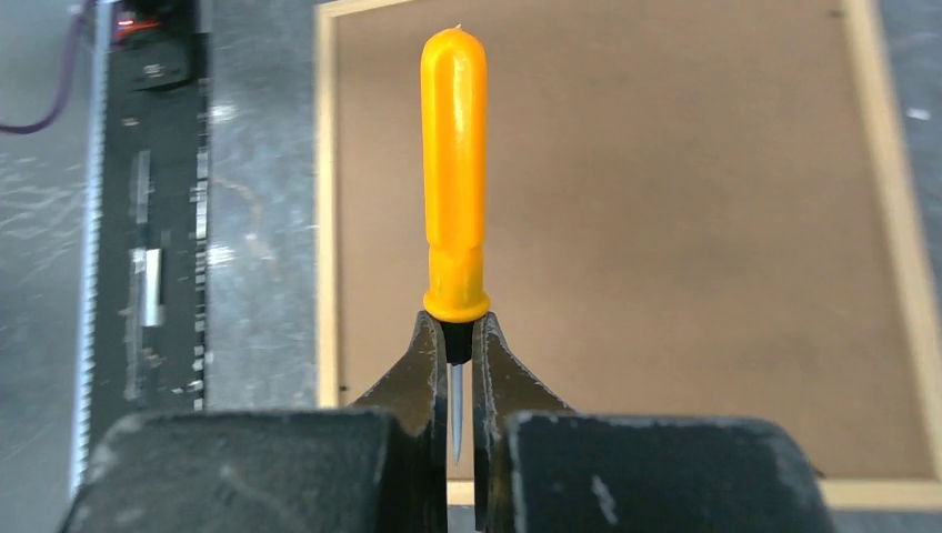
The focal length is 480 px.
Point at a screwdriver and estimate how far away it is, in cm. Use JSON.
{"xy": [452, 72], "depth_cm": 10.8}
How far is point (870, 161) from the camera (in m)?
0.323
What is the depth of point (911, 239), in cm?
31.1
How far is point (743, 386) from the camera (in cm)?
32.0
